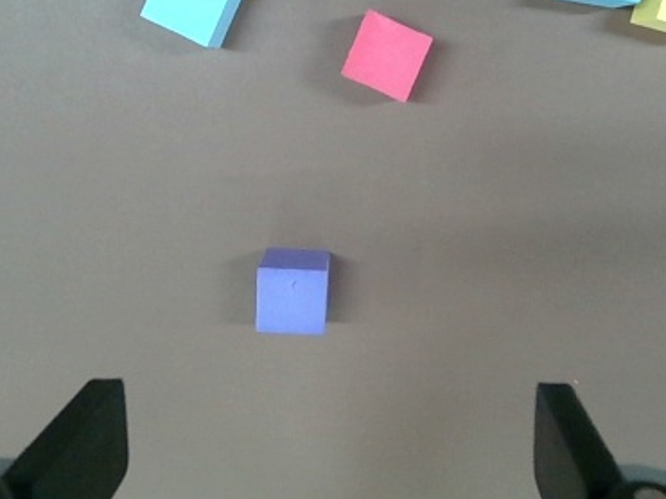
how far do I still have to push forward to be even with the red block @ x=386, y=58
1. 27.6 cm
2. 42.3 cm
2
Gripper needs to face the red block @ x=386, y=58. What's the shift across and up/down?
1. 2.0 cm left / 11.0 cm down
2. 2.0 cm right / 11.0 cm up
3. 2.0 cm left / 11.0 cm up
4. 2.0 cm right / 11.0 cm down
2
